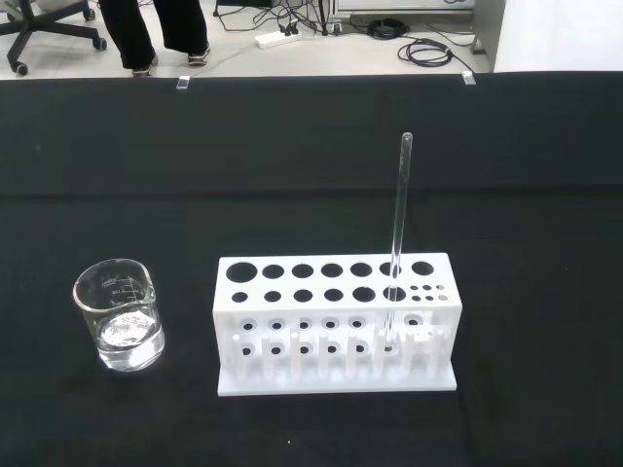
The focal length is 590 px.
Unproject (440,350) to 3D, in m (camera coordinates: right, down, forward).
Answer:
(0.123, 0.114, 0.582)

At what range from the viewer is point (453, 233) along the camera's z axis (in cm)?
74.7

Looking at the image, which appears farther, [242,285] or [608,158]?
[608,158]

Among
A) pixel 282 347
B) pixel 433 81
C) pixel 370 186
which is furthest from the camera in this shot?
pixel 433 81

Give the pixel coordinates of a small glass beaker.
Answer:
[120, 313]

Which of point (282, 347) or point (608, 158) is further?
point (608, 158)

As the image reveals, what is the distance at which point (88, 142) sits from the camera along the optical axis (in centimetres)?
90.0

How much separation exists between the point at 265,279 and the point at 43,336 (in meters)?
0.251

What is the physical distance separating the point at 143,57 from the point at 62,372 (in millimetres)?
2150

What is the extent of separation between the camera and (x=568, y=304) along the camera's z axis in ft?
2.170

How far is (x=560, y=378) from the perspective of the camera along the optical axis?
58.8 centimetres

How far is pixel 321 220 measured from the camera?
767 millimetres

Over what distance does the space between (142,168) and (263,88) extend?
0.288 metres

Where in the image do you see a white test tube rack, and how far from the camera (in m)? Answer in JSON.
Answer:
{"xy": [333, 322], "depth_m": 0.573}

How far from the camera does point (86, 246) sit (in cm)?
72.9

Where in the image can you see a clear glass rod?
[399,215]

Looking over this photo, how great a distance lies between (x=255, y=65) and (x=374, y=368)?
2271mm

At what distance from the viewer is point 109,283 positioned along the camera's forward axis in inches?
22.93

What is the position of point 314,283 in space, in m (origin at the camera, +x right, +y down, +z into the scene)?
(0.001, 0.047, 0.563)

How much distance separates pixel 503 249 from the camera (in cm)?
72.6
